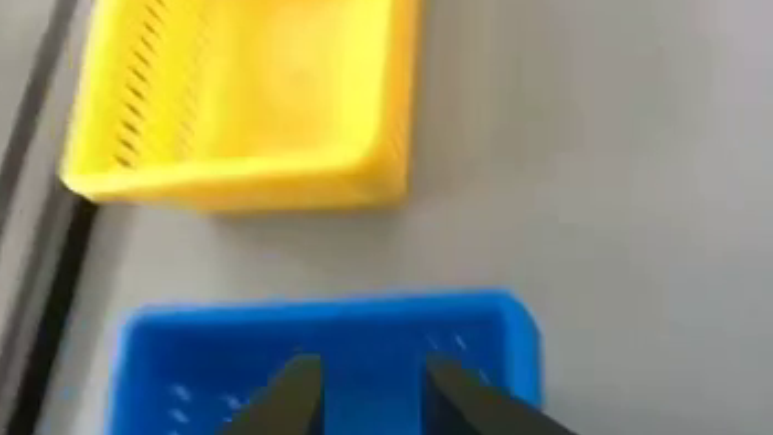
Question: Vertical direction only, in the image: which way is the yellow basket @ (250, 43) from the blue basket @ (202, 354), up or down?
Answer: Up

Question: To keep away from the blue basket @ (202, 354), should the gripper head left or head right?
Answer: Right

Question: How should the gripper move laterally to line up with the yellow basket @ (250, 43): to the right or to the left?
Answer: Left

